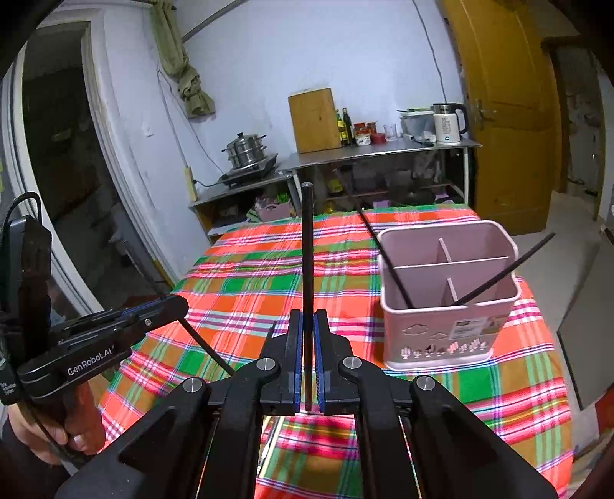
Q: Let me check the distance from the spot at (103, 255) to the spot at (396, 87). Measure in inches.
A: about 140.5 inches
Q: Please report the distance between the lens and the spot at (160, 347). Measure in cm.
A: about 37.2 centimetres
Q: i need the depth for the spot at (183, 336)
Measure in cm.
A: about 38.4 centimetres
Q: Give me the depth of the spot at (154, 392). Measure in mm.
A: about 288 millimetres
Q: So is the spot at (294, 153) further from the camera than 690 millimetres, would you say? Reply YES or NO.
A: YES
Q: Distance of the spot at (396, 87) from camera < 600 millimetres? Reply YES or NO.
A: NO
